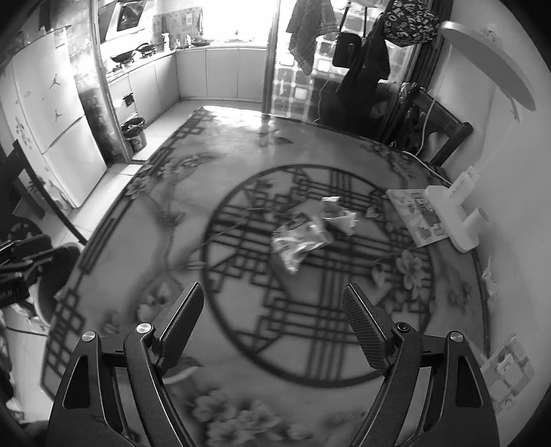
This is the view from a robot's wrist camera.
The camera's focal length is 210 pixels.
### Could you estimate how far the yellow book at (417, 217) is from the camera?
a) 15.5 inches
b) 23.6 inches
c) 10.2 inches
a

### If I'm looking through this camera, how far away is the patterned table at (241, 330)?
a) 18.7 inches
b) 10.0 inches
b

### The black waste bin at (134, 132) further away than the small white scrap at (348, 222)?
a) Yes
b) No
a

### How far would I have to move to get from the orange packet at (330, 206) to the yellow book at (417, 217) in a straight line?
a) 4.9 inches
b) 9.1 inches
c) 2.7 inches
b

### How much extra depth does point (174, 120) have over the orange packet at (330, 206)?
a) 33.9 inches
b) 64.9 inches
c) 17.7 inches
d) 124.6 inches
b

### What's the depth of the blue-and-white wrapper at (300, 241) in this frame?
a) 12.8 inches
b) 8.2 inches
a

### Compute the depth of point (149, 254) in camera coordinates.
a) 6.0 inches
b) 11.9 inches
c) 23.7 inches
b

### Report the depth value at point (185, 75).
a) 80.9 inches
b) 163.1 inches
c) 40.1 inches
a

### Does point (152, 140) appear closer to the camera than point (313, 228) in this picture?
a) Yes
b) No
b

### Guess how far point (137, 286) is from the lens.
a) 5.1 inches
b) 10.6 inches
b

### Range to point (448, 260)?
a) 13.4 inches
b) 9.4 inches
a

